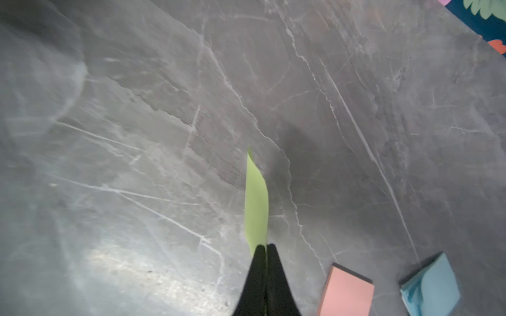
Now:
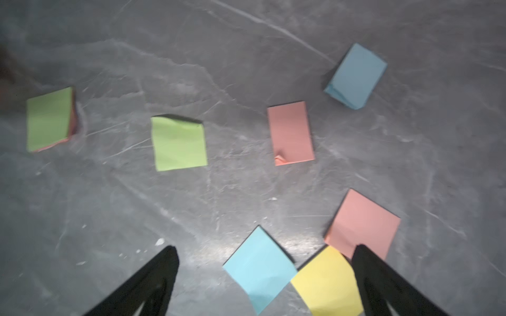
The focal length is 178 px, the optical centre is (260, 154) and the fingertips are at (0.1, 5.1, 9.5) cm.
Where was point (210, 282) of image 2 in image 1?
out of view
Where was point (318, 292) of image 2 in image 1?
out of view
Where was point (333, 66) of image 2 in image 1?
[415, 262]
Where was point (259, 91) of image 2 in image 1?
[333, 237]
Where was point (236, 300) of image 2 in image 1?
out of view
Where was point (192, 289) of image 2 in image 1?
out of view
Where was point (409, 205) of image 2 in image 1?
out of view
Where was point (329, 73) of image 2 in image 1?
[410, 268]
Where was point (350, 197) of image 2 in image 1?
out of view
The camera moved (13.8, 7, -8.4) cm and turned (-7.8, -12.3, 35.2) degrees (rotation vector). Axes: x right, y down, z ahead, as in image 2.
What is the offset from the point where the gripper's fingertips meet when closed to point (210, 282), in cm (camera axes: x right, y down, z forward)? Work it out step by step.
Same point in image 1: out of view, so can't triangulate
Depth by eye ≈ 25.4 cm
Right of the camera ≈ -7.3 cm
Down from the camera ≈ 17.3 cm
From the fingertips = (right, down, depth) − fingertips = (-7.3, 17.3, 25.4) − (0.1, 5.1, 9.5) = (-7.4, 12.2, 15.9) cm
Between the fingers? no
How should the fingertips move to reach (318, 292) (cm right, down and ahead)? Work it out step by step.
Same point in image 1: out of view, so can't triangulate
Depth by eye ≈ 23.9 cm
Right of the camera ≈ 7.7 cm
Down from the camera ≈ 17.4 cm
From the fingertips = (right, down, depth) − fingertips = (7.7, 17.4, 23.9) − (0.1, 5.1, 9.5) = (7.6, 12.3, 14.4) cm
Between the fingers? no
